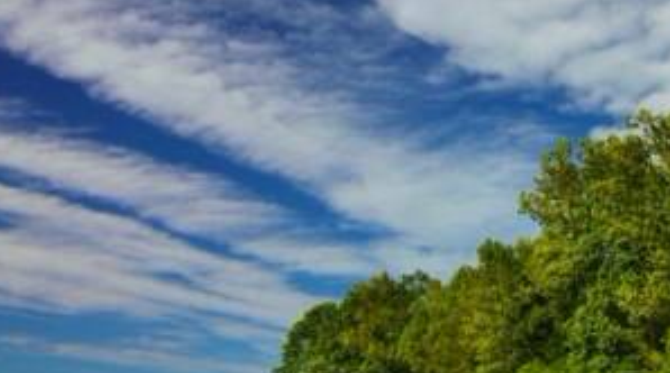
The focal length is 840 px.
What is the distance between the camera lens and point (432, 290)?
6379cm

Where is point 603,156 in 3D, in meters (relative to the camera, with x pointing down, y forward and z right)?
(-1.56, 41.68, 13.70)

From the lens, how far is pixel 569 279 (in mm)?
38622

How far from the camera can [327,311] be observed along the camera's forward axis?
7627cm

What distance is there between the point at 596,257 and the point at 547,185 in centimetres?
707

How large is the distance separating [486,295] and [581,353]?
10.8 meters

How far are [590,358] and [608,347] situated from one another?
1215 millimetres

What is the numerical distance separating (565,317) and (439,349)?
14553 mm

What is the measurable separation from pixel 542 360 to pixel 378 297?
3200 centimetres

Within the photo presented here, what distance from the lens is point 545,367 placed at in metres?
37.0

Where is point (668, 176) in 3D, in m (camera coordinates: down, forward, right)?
(-0.49, 37.01, 15.29)

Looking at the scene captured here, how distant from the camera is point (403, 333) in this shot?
201 feet

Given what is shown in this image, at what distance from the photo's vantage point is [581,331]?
114 feet

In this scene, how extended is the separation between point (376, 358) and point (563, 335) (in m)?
26.0

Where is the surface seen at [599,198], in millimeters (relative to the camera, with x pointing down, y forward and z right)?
(596, 39891, 12906)

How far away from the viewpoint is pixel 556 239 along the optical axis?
4069 centimetres

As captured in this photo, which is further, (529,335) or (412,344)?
(412,344)

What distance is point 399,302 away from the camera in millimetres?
71036

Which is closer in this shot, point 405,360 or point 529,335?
point 529,335

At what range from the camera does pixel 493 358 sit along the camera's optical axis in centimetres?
4247
